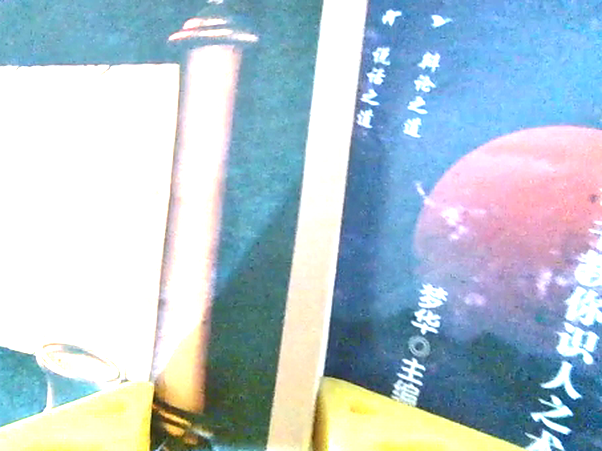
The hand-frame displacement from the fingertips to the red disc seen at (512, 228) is 0.043m to the right, 0.034m up and 0.003m forward.
